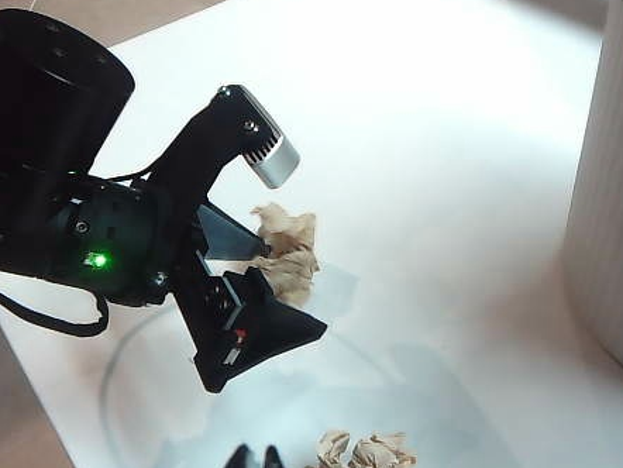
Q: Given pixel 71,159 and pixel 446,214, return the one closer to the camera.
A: Pixel 71,159
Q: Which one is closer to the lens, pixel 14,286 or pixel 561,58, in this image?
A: Pixel 14,286
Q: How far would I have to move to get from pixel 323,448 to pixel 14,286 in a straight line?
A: About 264mm
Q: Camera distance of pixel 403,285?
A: About 444mm
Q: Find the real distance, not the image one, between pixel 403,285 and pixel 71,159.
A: About 247mm
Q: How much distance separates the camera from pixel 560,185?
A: About 498mm
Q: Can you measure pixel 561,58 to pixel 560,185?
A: About 182mm
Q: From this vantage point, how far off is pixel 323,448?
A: About 340mm
